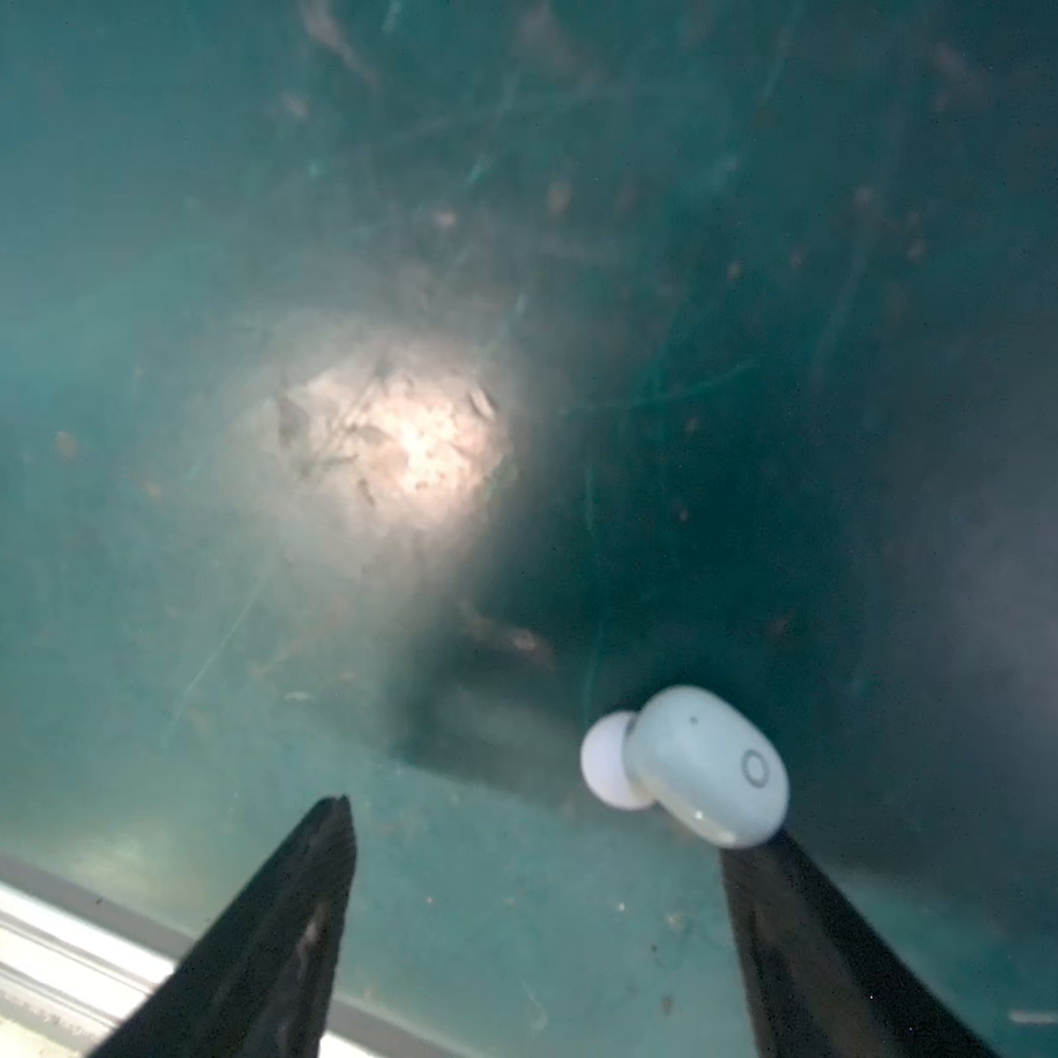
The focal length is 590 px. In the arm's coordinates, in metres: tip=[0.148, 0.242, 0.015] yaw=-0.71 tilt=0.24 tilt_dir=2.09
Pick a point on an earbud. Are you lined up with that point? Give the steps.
Earbud: pixel (689, 769)
Spot straight below the gripper: (568, 798)
Error right in the image ≈ 0.018 m
Error up in the image ≈ 0.021 m
Image right, in the arm's axes = (cos(yaw), sin(yaw)) = (cos(-0.71), sin(-0.71)) = (0.758, -0.652)
Image up, in the arm's axes = (-sin(yaw), cos(yaw)) = (0.652, 0.758)
Move = error right × image right + error up × image up = 0.018 × (0.758, -0.652) + 0.021 × (0.652, 0.758) = (0.027, 0.004) m
Target = tip + move = (0.148, 0.242) + (0.027, 0.004) = (0.175, 0.246) m
Distance to move = √(0.027² + 0.004²) = 0.027 m
Lined up (within 0.02 m)? 0.027 ≥ 0.02, so no
